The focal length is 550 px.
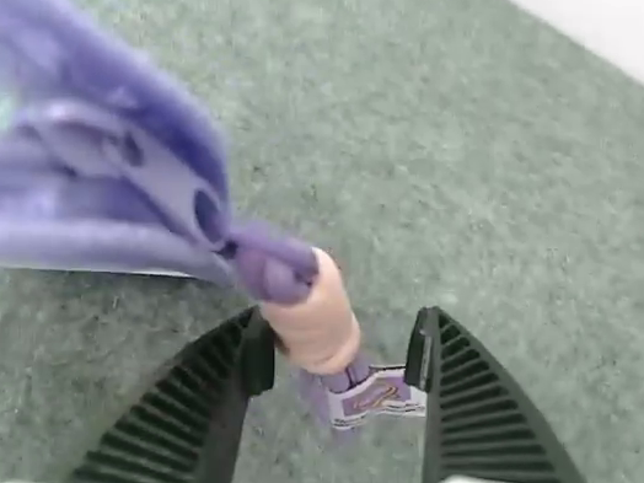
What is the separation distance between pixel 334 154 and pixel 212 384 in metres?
0.19

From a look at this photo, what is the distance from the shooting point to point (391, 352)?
0.24 metres

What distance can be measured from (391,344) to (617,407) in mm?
105

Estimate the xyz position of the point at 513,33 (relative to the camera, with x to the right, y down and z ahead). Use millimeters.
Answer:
(121, -132, 352)

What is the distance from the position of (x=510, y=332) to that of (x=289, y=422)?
0.11 meters

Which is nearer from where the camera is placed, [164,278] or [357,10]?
[164,278]

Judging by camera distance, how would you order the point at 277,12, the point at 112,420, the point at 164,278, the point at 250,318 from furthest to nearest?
the point at 277,12, the point at 164,278, the point at 250,318, the point at 112,420

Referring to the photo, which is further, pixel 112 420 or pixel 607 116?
pixel 607 116

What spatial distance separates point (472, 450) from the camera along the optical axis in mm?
88

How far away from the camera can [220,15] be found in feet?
1.03

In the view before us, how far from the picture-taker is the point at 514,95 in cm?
32.6

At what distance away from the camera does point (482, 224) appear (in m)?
0.28

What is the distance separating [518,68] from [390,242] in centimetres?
15.8

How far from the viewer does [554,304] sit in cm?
26.5

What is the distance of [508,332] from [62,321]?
0.626ft

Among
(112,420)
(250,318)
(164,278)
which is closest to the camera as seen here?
(112,420)

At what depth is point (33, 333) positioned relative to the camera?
21.8 centimetres

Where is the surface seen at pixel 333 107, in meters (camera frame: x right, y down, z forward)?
(0.006, -0.072, 0.297)

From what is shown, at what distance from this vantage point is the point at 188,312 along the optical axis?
0.752ft

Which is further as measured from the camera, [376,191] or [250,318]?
[376,191]

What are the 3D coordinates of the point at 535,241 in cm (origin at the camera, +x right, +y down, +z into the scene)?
(10.7, 0.0, 28.0)

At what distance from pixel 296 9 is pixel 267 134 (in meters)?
0.10

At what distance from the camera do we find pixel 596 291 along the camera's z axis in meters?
0.27
